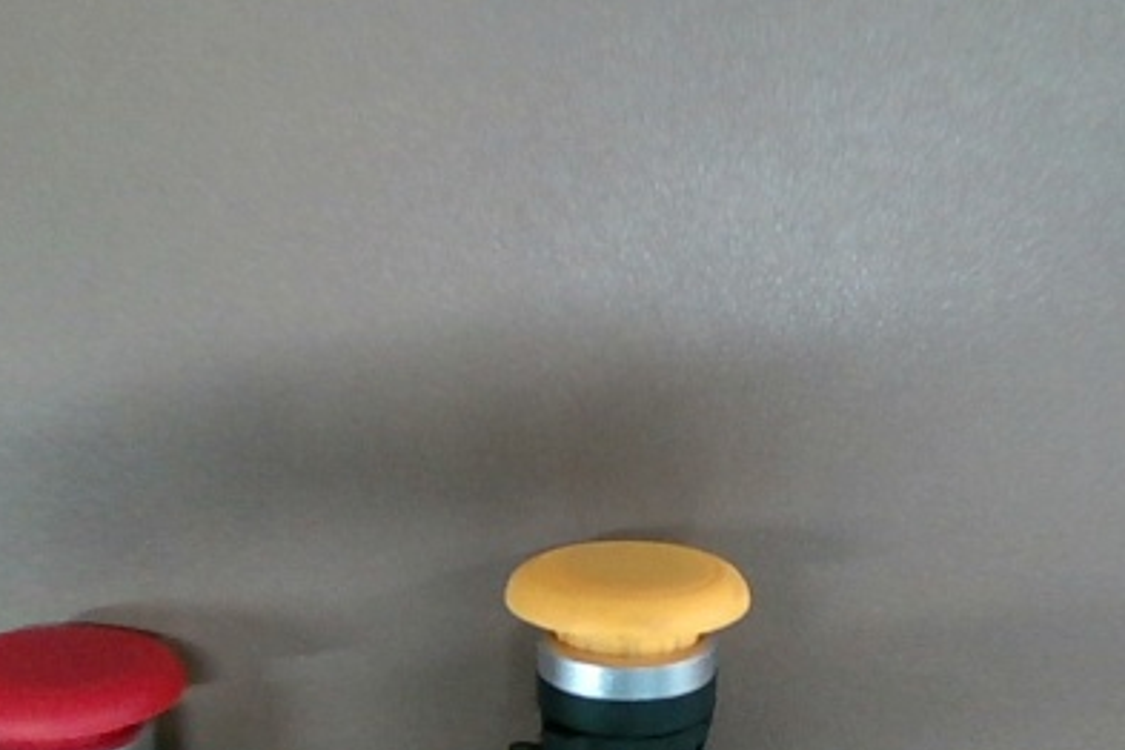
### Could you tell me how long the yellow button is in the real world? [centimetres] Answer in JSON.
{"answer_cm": 3.9}

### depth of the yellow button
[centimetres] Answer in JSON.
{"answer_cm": 17.5}

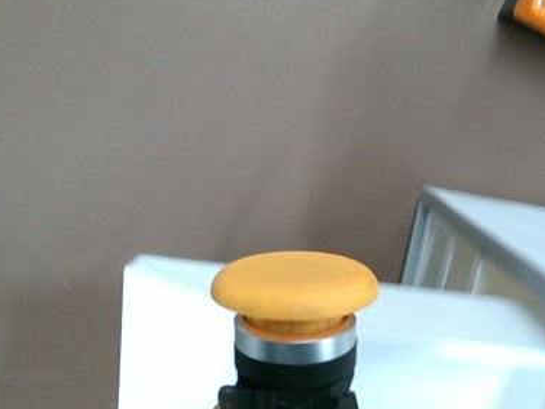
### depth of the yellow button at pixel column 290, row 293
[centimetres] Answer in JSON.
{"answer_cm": 12.7}

